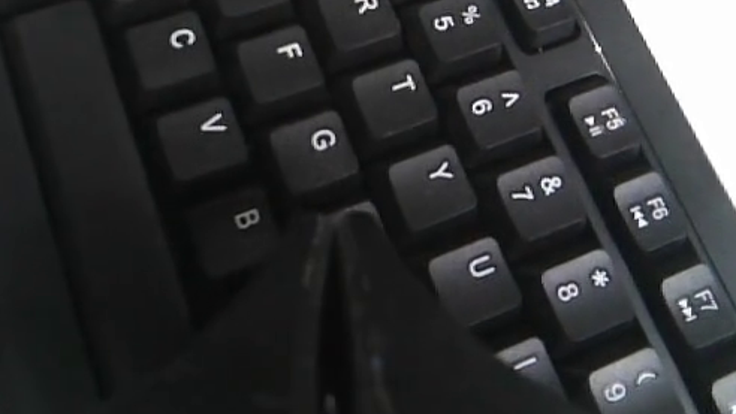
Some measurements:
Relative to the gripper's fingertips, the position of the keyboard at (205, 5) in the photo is higher.
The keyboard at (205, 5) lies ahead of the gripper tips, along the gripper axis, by 46 millimeters.
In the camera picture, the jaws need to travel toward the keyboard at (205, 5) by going up.
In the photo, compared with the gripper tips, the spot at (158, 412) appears lower.
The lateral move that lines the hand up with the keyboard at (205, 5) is 25 millimeters left.
